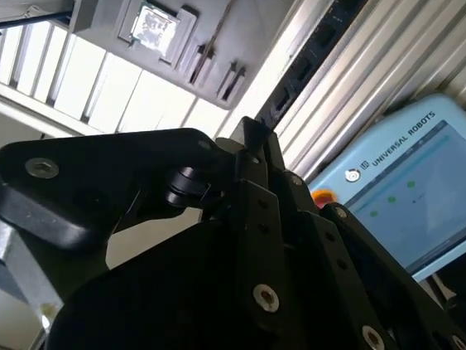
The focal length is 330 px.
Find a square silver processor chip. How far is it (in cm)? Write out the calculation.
Position in the image: (155, 26)
Opposite edges: (135, 19), (172, 38)
Size in the image = √((172 - 135)² + (38 - 19)²) = 42 px
Actual size ≈ 3.7 cm
Distance from the camera = focal length · actual size / size in the image = 330 · 3.7 / 42 = 29.1 cm
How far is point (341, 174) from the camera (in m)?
0.364
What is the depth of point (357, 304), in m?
0.069
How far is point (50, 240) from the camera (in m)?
0.066
